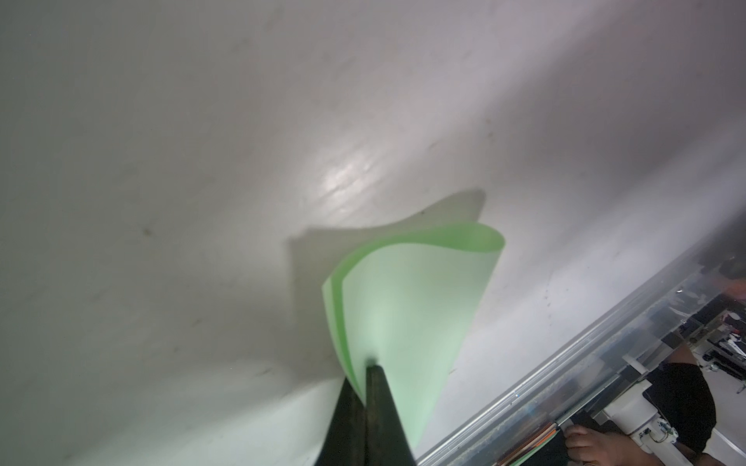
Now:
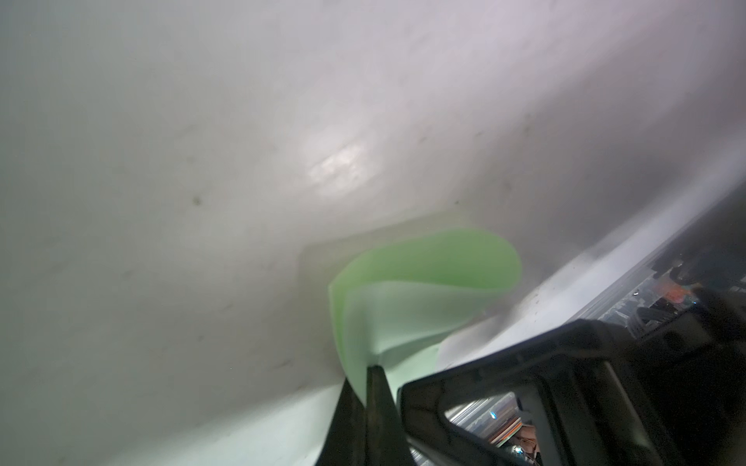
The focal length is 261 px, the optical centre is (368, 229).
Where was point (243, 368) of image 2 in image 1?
[227, 375]
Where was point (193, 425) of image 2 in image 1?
[188, 426]
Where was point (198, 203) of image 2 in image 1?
[149, 232]
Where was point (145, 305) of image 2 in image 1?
[119, 321]
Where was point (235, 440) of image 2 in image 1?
[232, 440]
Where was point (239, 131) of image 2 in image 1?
[174, 166]
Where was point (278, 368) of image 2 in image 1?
[263, 375]
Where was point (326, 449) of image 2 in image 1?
on the gripper
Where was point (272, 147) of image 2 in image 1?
[209, 177]
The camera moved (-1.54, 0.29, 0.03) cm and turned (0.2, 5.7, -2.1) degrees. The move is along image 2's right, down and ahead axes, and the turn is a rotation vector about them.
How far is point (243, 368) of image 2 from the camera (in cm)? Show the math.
Same point in image 1: (227, 375)
Lens distortion: small, but non-square pixels can throw off triangulation
Depth ≈ 6.9 cm
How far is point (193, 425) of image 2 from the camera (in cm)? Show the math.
Same point in image 1: (188, 426)
Lens distortion: small, but non-square pixels can throw off triangulation
Depth ≈ 7.2 cm
